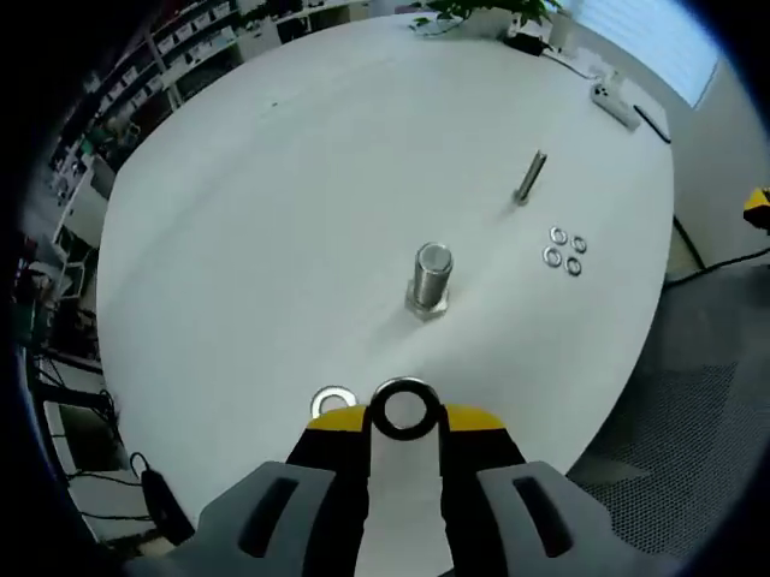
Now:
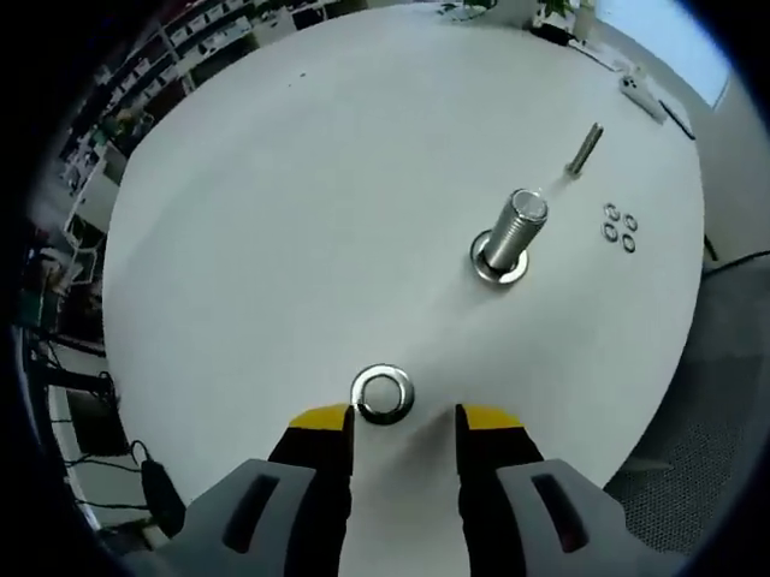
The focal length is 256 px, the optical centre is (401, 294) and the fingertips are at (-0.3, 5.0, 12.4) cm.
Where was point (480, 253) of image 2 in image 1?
[412, 291]
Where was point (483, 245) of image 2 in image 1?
[414, 283]
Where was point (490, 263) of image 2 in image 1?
[419, 300]
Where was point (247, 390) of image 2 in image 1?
[233, 406]
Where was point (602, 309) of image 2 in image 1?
[537, 333]
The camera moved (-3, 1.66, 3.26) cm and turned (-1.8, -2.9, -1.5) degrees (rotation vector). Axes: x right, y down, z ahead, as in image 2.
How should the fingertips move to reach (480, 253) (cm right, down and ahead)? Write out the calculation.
Same point in image 1: (412, 291)
Lens distortion: small
Without the rotation = (412, 291) rotated by (1.8, 2.9, 1.5) degrees = (425, 283)
Disparity in x = 425 - 480 = -55 px
Pixels from centre = 425 - 401 = 24 px
Depth = (focal length * move right - pixels from centre * move ahead) / disparity = (256 * (-3) - 24 * 3.26) / (-55) = (-768 - 78.24) / (-55) = -846.24 / (-55) = 15.4 cm
Right of the camera ≈ 5.0 cm
Down from the camera ≈ -2.6 cm
From the fingertips = (right, down, depth) - fingertips = (5.0, -2.6, 15.4) - (-0.3, 5.0, 12.4) = (5.3, -7.6, 3.0) cm
Between the fingers? no
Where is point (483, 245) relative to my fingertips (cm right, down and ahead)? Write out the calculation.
Same point in image 1: (414, 283)
Lens distortion: small
Without the rotation = (414, 283) rotated by (1.8, 2.9, 1.5) degrees = (427, 275)
Disparity in x = 427 - 483 = -56 px
Pixels from centre = 427 - 401 = 26 px
Depth = (focal length * move right - pixels from centre * move ahead) / disparity = (256 * (-3) - 26 * 3.26) / (-56) = (-768 - 84.76) / (-56) = -852.76 / (-56) = 15.2 cm
Right of the camera ≈ 5.1 cm
Down from the camera ≈ -3.0 cm
From the fingertips = (right, down, depth) - fingertips = (5.1, -3.0, 15.2) - (-0.3, 5.0, 12.4) = (5.4, -8.0, 2.8) cm
Between the fingers? no
